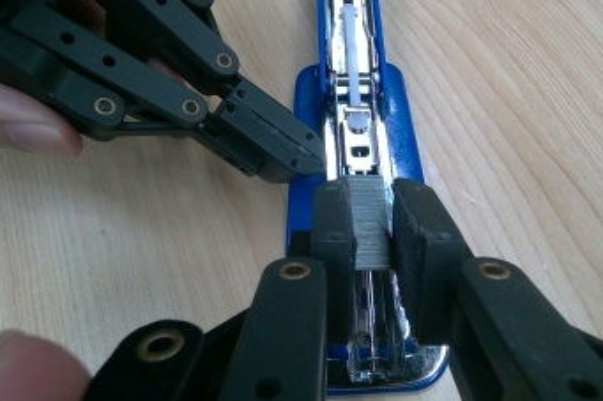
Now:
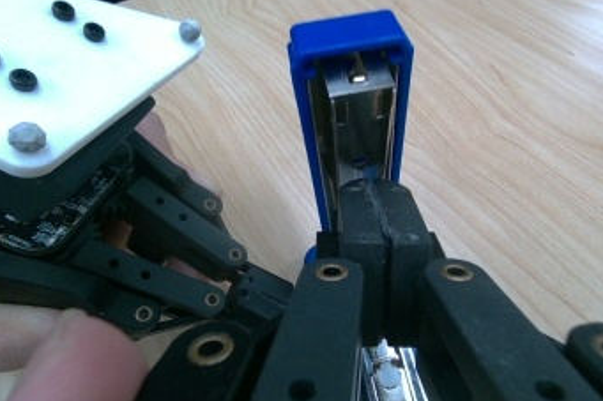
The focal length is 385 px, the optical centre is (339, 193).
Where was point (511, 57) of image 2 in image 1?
out of view
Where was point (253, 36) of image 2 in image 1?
out of view
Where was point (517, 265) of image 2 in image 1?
[522, 125]
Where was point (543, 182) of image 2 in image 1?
[576, 46]
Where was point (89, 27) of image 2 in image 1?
out of view
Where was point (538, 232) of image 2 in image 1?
[555, 96]
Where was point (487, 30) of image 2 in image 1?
out of view
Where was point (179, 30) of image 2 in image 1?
out of view
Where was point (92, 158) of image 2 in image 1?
out of view
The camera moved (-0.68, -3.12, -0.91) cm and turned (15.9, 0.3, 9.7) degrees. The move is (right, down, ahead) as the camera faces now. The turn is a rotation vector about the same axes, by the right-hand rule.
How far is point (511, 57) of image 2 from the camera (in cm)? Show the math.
Same point in image 1: out of view, so can't triangulate
Estimated depth ≈ 28.4 cm
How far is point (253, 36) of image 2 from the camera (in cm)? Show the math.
Same point in image 1: out of view, so can't triangulate
Estimated depth ≈ 32.4 cm
